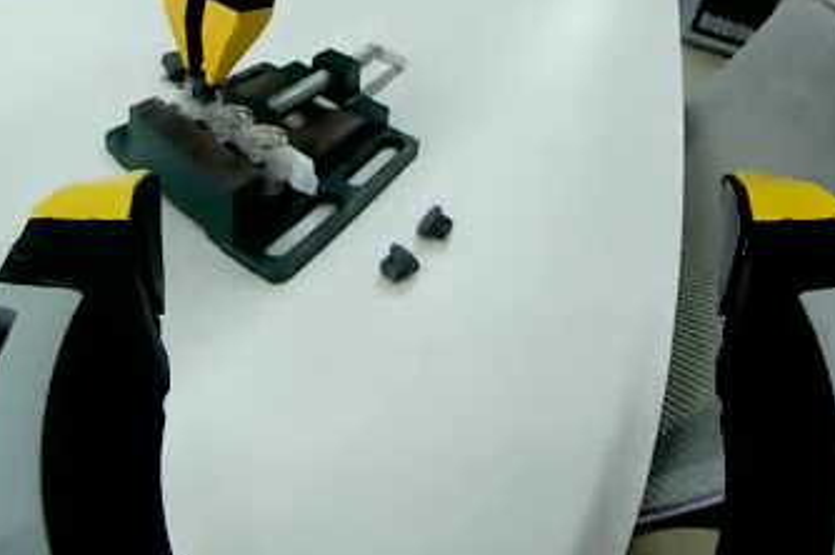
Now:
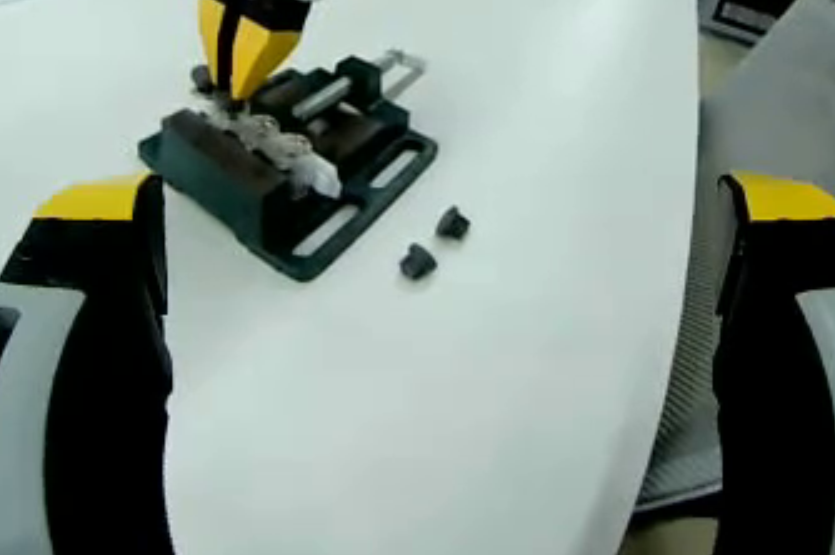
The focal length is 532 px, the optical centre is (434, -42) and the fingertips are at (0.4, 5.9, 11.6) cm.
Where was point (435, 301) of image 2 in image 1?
[418, 303]
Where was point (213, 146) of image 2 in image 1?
[185, 137]
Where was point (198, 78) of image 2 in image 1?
[169, 66]
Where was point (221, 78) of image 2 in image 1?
[192, 65]
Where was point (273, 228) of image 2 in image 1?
[246, 226]
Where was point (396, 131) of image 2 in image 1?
[375, 127]
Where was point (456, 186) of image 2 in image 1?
[438, 185]
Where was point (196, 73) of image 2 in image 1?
[166, 61]
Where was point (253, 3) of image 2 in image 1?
out of view
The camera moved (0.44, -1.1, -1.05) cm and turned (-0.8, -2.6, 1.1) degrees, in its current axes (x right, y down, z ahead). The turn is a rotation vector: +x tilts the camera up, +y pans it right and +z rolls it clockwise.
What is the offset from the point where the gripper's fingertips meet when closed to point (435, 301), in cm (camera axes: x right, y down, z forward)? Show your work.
Same point in image 1: (418, 303)
Lens distortion: too large to triangulate
Depth: about 22.5 cm
Right of the camera: about 0.1 cm
Down from the camera: about 17.2 cm
From the fingertips = (right, down, depth) - fingertips = (0.1, 17.2, 22.5) - (0.4, 5.9, 11.6) = (-0.3, 11.3, 10.9) cm
Between the fingers? no
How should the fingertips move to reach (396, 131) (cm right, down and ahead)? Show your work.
Same point in image 1: (375, 127)
Lens distortion: small
With the camera's turn undone = (375, 127) rotated by (0.8, 2.6, -1.1) degrees = (403, 119)
Disparity in y = 119 - 131 = -12 px
Pixels from centre = 119 - (-42) = 161 px
Depth = (focal length * move down - pixels from centre * move ahead) / disparity = (532 * (-1.1) - 161 * (-1.05)) / (-12) = (-585.2 - (-169.05)) / (-12) = -416.15 / (-12) = 34.7 cm
Right of the camera: about -2.6 cm
Down from the camera: about 11.8 cm
From the fingertips = (right, down, depth) - fingertips = (-2.6, 11.8, 34.7) - (0.4, 5.9, 11.6) = (-3.0, 5.9, 23.1) cm
Between the fingers? no
